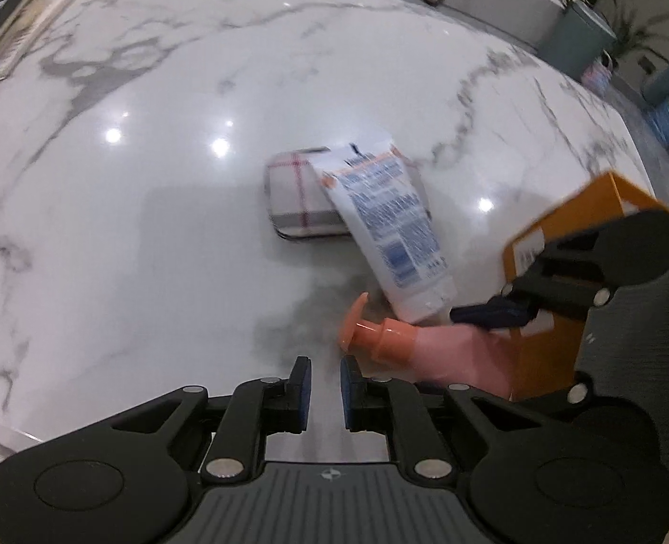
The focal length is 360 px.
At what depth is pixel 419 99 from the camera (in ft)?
1.00

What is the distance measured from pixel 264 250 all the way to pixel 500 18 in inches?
70.62

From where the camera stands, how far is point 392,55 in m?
0.33

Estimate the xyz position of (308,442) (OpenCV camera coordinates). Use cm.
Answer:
(-1.5, 9.7, 18.5)

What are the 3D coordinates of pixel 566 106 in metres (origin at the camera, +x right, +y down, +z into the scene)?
(0.338, -0.242, 0.394)

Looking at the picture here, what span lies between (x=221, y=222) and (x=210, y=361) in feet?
0.29

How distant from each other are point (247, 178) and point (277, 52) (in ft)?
0.51

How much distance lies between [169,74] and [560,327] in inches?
14.07

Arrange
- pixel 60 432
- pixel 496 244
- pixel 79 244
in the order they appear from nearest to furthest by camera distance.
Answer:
1. pixel 60 432
2. pixel 79 244
3. pixel 496 244

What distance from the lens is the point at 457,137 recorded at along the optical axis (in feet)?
0.98

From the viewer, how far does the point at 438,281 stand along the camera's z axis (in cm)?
20.5

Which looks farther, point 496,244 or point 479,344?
point 496,244

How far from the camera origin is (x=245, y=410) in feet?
0.28

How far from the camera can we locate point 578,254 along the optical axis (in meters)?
0.13

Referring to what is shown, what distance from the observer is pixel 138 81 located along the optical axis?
247mm

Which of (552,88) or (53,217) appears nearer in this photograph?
(53,217)

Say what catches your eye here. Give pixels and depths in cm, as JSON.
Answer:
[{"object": "tin", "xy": [295, 196], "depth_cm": 21.3}, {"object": "tube", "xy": [390, 225], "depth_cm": 20.2}, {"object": "orange cardboard box", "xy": [573, 213], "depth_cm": 18.5}]

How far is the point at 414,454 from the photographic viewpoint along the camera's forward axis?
0.06 metres
